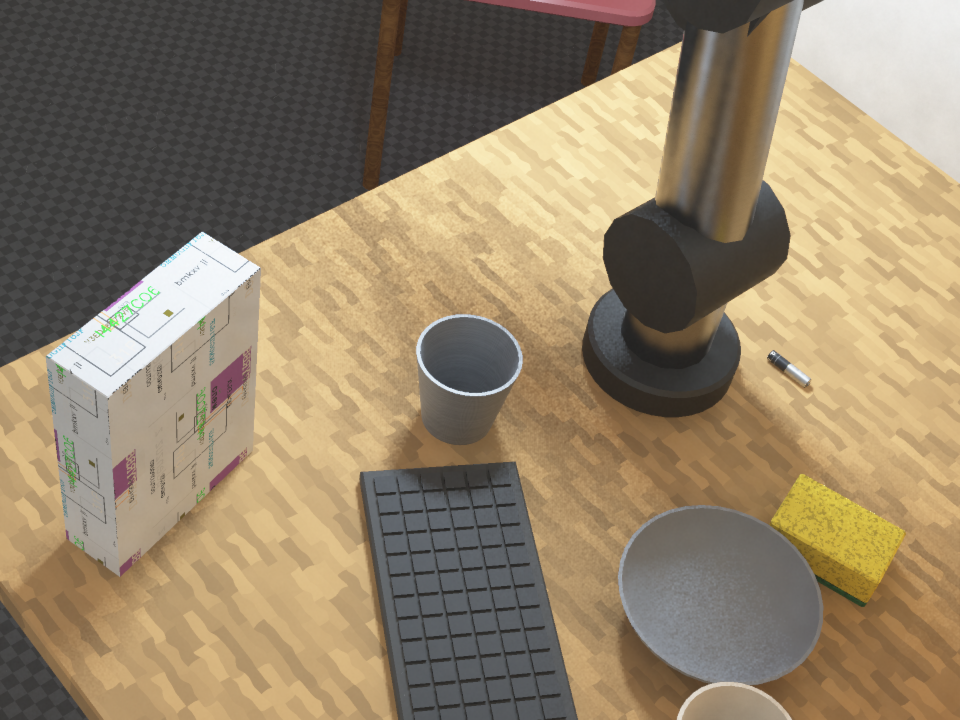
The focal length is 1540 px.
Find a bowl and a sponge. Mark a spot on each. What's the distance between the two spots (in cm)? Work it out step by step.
Bowl: pixel (720, 595), depth ~ 122.7 cm
Sponge: pixel (838, 538), depth ~ 123.6 cm
Gap across the image ~ 10.6 cm
Depth gap = 123.6 - 122.7 = 0.9 cm
Distance = sqrt(gap across the image**2 + depth gap**2) = sqrt(10.6**2 + 0.9**2) = 10.6 cm
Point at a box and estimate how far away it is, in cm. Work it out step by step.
Pixel: (156, 400)
Opposite edges: (61, 487), (259, 298)
Size in pixels = sqrt((259 - 61)**2 + (487 - 298)**2) = 274 px
Actual size ~ 20.0 cm
Distance = focal length * actual size / size in pixels = 1540 * 20.0 / 274 = 112.4 cm
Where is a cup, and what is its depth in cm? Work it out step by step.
Pixel: (468, 369)
Opposite edges: (470, 315), (470, 443)
Size in pixels = 443 - 315 = 128 px
Actual size ~ 10.7 cm
Distance = focal length * actual size / size in pixels = 1540 * 10.7 / 128 = 128.7 cm
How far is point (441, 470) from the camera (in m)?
1.256
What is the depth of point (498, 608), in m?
1.176
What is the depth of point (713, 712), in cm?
107.2
